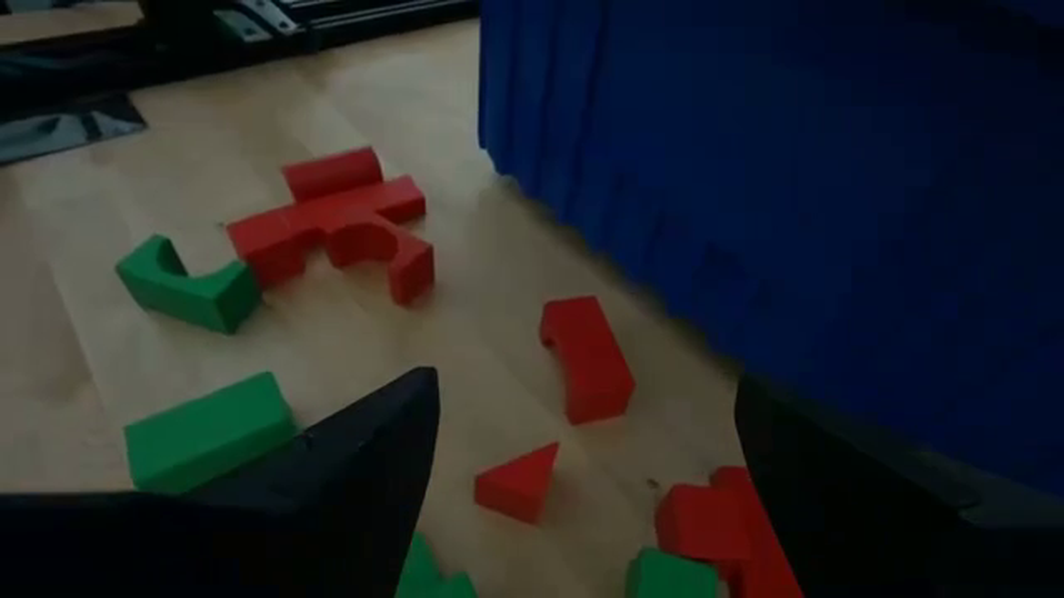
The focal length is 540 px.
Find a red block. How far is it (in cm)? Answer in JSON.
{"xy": [574, 326], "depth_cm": 28.8}
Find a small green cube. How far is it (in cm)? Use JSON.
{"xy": [667, 575], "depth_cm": 21.0}
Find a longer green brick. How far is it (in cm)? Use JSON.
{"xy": [220, 431], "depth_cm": 22.8}
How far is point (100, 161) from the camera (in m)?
0.375
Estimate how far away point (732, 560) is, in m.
0.219
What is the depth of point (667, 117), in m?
0.250
